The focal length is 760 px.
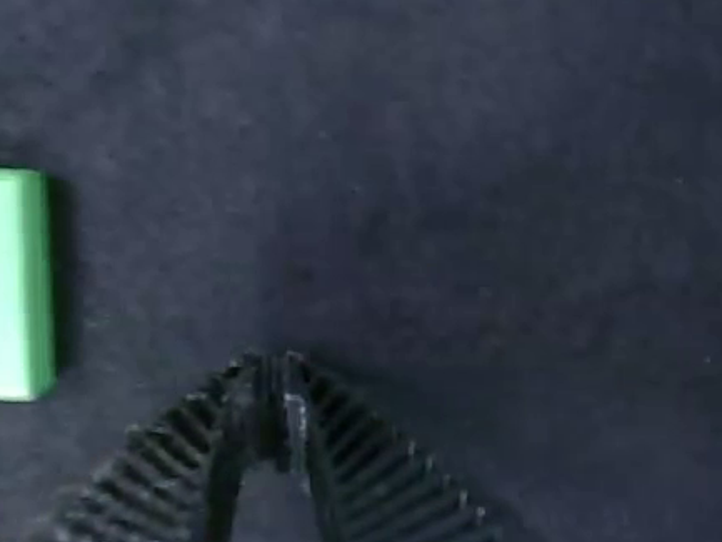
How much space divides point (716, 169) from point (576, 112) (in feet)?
0.075

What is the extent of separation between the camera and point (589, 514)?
12.8cm

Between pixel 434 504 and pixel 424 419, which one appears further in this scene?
pixel 424 419

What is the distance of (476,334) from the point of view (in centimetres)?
12.3

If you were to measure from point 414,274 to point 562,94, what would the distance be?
3.5cm

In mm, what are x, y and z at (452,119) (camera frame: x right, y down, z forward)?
(14, -23, 117)

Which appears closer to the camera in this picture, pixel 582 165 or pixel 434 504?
pixel 434 504

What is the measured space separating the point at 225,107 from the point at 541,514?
8.4 centimetres

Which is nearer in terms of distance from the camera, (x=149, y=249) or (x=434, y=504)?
(x=434, y=504)

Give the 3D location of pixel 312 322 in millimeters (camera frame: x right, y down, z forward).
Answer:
(-8, 8, 123)

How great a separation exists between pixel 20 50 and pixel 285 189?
1.83 inches

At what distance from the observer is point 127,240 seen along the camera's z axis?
0.121 m

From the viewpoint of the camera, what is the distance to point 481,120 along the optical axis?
0.117 m

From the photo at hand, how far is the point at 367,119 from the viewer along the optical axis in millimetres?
117

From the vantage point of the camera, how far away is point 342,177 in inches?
4.67

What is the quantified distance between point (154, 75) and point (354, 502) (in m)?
0.070

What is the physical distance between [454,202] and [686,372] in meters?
0.046

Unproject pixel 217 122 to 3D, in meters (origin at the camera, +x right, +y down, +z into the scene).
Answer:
(-0.022, -0.023, 0.117)

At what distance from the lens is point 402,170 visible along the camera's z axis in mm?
118

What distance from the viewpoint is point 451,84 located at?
4.55 inches

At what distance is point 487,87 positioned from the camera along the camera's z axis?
11.6 centimetres
